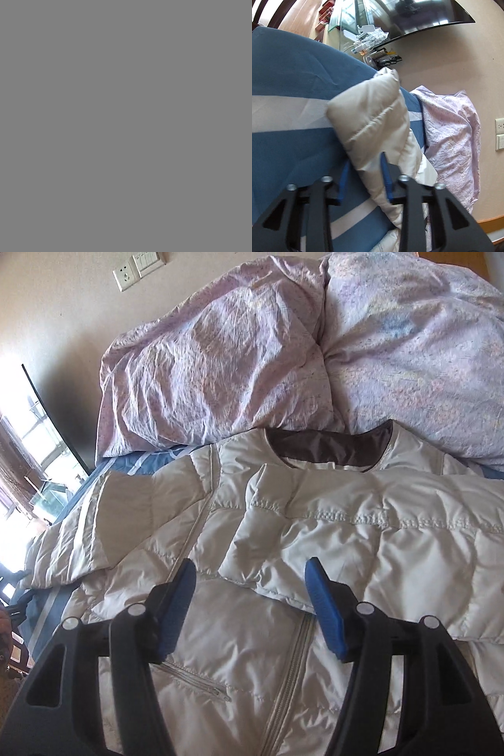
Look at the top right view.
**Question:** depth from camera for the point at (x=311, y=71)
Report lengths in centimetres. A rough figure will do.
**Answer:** 9

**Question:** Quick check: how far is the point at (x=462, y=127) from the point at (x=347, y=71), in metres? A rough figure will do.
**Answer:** 0.49

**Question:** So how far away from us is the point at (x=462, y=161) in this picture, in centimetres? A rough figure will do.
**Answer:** 41

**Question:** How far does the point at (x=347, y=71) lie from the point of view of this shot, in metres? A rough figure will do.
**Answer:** 0.14

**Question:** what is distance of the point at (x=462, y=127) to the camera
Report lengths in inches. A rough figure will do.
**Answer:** 16

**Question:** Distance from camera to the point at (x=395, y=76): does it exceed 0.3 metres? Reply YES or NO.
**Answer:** NO

